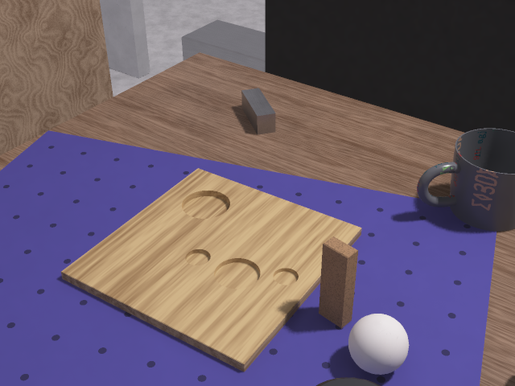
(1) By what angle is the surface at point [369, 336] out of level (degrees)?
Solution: ~37 deg
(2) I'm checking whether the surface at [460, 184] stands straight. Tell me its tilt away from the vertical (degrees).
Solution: ~3 deg
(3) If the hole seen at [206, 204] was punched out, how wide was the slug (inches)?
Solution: ~1.8 inches
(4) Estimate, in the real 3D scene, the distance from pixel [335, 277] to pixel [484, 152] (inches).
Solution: ~9.8 inches
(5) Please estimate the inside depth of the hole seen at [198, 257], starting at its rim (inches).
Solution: ~0.2 inches
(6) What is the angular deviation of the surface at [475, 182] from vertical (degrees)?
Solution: ~2 deg
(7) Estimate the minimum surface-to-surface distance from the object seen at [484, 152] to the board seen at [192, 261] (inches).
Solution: ~2.4 inches
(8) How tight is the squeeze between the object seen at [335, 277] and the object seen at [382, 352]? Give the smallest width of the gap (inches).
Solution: ~0.8 inches
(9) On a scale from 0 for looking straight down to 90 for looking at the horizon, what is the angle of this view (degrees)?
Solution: ~55 deg
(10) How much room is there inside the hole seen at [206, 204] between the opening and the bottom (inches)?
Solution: ~0.3 inches
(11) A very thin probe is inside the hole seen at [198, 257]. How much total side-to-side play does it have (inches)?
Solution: ~0.9 inches
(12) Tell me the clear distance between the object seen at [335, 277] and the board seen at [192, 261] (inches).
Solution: ~0.7 inches
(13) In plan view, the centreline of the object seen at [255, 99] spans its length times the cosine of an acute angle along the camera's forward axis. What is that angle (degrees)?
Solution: ~16 deg
